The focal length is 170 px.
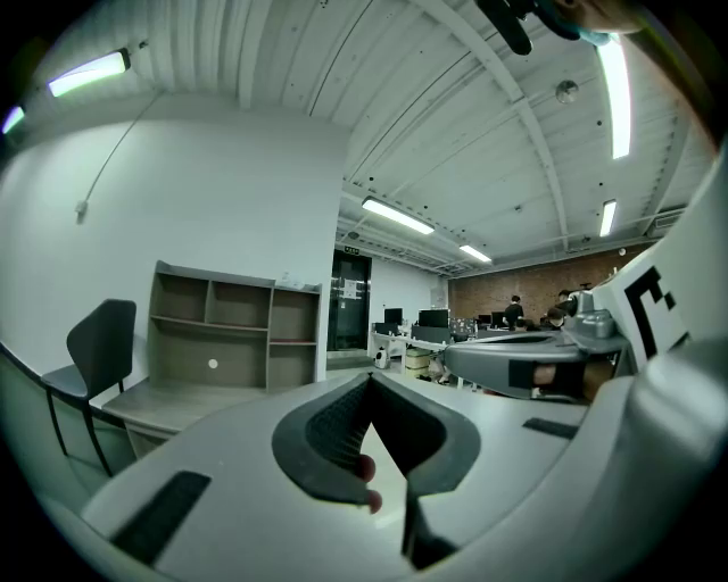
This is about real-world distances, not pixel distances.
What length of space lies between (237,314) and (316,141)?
142.4 centimetres

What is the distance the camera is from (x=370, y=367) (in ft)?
11.71

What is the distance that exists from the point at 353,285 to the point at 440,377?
9.143ft

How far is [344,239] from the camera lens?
334.4 cm

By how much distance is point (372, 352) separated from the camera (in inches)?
158.13

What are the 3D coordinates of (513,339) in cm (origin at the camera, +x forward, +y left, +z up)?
(13.1, -14.2, -4.9)

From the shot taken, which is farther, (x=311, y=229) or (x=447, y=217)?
(x=447, y=217)

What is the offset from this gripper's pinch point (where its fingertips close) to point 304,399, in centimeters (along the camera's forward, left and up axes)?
(-4.3, 3.5, 0.4)

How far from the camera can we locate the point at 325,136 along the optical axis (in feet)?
3.87

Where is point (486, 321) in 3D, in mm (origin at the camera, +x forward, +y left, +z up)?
(4131, -3318, -895)

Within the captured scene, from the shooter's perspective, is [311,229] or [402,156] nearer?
[311,229]

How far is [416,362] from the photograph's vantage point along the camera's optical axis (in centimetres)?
292.0

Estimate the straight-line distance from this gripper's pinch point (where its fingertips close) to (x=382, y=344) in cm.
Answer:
425.3

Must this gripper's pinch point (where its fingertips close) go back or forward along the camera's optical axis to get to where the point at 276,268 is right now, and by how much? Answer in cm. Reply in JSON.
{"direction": "forward", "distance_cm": 81.4}

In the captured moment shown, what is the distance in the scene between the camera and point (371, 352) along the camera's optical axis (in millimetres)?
4012

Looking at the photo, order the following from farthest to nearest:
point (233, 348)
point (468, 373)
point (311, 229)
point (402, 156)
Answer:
1. point (402, 156)
2. point (311, 229)
3. point (233, 348)
4. point (468, 373)

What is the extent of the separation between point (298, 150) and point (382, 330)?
3439 mm

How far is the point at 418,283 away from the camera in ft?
16.25

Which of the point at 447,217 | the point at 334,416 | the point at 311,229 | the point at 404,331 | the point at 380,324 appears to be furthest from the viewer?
the point at 380,324

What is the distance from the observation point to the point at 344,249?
146.31 inches

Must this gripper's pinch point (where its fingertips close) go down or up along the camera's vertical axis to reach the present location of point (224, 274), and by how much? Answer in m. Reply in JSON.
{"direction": "up", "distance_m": 0.130}

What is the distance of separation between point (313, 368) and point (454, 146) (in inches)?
92.59

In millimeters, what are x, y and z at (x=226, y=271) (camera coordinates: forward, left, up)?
(784, 754, 96)

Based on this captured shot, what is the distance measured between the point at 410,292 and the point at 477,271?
2.20 meters

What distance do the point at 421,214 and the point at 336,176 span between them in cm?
200.4

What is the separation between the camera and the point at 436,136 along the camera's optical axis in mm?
1311

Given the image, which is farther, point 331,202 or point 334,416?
point 331,202
